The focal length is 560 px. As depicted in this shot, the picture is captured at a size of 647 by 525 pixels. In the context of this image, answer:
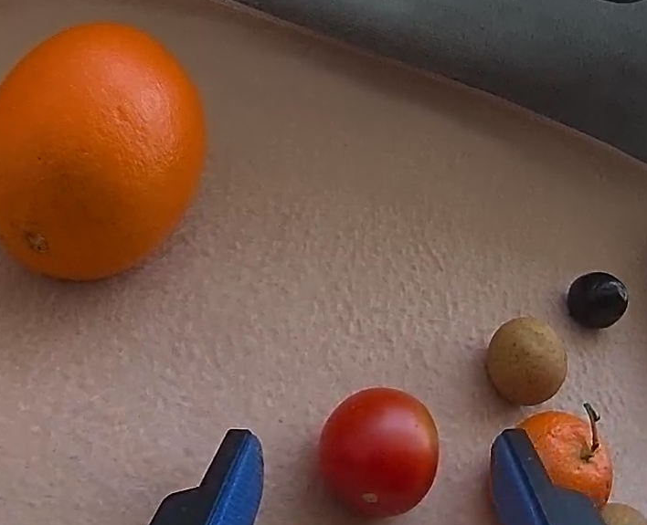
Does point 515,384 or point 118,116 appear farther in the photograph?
point 515,384

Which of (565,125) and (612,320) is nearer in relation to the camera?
(612,320)

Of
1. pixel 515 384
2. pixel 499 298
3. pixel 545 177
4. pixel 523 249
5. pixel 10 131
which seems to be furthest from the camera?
pixel 545 177

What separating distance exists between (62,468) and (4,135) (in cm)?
7.8

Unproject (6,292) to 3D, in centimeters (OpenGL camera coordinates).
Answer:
(-8.7, -0.7, -13.6)

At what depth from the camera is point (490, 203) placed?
237 millimetres

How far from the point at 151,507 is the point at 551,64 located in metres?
0.252

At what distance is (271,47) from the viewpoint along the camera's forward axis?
24.8cm

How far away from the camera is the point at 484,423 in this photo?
16.6cm

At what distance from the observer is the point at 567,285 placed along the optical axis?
224 millimetres

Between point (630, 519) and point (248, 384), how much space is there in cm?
11.9

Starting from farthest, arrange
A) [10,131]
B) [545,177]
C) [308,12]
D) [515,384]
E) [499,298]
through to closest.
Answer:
[545,177]
[308,12]
[499,298]
[515,384]
[10,131]

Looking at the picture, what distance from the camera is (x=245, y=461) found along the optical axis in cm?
10.5

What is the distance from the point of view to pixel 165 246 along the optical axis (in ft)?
0.542

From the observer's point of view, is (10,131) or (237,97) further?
(237,97)

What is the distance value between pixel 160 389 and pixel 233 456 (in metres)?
0.040

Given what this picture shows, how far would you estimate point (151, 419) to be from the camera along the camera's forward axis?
131 millimetres

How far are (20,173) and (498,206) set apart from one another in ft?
0.627

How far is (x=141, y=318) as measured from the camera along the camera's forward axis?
0.483 ft

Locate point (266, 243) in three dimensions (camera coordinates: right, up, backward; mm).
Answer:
(-18, 6, -180)

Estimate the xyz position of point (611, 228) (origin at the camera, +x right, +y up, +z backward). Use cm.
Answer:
(15.0, 1.9, -26.6)

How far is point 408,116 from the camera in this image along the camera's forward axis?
0.253m
